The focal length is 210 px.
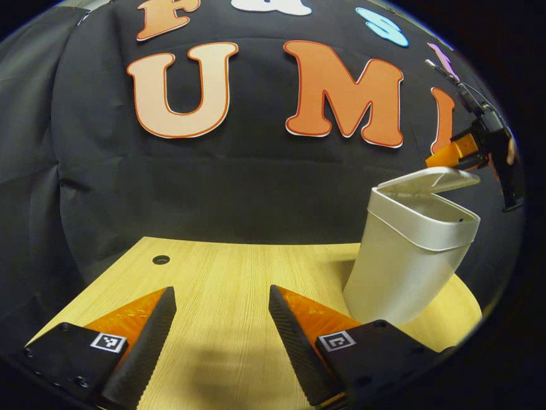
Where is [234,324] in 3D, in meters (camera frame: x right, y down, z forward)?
(-0.064, 0.287, 0.350)

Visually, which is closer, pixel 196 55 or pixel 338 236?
pixel 196 55

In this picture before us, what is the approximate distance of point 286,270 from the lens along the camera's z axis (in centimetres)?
55.1

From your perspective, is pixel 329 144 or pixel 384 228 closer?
pixel 384 228

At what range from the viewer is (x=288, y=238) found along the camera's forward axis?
62.6 centimetres

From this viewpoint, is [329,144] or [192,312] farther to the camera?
[329,144]

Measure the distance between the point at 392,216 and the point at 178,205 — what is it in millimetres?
519

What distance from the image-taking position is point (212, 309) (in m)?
0.381

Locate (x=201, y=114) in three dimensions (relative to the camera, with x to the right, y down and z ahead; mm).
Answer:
(-156, -244, 408)

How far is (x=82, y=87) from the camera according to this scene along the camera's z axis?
0.262m

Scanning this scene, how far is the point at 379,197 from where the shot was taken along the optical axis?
348mm

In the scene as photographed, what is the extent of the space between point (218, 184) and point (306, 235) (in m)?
0.326

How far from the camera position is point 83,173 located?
0.358 m

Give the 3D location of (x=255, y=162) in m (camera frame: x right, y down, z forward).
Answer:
(-0.041, -0.120, 0.490)

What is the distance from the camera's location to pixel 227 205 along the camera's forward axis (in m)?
0.539

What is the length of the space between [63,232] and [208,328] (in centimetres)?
52.6

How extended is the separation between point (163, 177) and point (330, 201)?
0.473 metres

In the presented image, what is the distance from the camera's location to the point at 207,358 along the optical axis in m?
0.254

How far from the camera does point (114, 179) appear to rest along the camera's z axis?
1.408 feet

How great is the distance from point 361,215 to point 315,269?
0.793 feet

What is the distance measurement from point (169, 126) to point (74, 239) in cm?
49.3
